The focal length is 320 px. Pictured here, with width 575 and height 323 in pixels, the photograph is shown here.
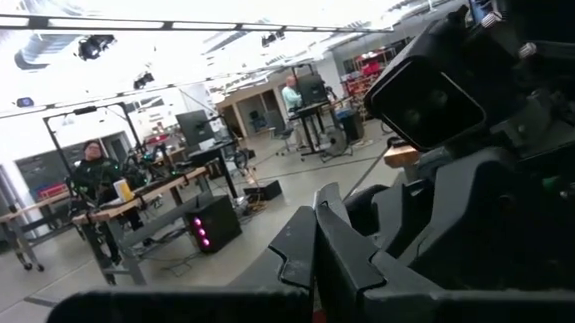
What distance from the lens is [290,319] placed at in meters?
0.034

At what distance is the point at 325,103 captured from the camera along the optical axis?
4.833 m

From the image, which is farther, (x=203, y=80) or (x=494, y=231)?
(x=203, y=80)

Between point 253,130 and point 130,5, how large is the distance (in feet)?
8.747

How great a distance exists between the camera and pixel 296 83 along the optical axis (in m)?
4.979

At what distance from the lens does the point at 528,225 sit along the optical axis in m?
0.114

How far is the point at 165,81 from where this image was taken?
4.979 meters

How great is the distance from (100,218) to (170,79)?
2.797 m

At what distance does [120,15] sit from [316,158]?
316.4cm

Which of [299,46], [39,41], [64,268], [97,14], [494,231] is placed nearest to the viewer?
[494,231]

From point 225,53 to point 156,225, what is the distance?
3.052 meters

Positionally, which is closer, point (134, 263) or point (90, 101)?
point (134, 263)

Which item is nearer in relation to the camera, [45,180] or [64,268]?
[64,268]

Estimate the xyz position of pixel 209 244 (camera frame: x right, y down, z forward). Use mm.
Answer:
(-796, 848, 3284)

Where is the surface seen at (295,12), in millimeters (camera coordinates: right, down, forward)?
(121, -2240, 4920)

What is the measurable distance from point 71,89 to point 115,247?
101.72 inches

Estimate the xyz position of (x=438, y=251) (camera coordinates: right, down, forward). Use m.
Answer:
(0.054, 0.032, 0.115)

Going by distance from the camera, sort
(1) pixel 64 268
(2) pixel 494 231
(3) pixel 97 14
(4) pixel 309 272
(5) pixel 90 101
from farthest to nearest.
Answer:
(5) pixel 90 101 > (1) pixel 64 268 > (3) pixel 97 14 > (2) pixel 494 231 > (4) pixel 309 272

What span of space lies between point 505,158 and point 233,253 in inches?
126.97

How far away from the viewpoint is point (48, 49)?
3503mm

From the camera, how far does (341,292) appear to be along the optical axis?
73 millimetres

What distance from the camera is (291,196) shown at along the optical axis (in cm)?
407.2

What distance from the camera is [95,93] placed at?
4586 mm
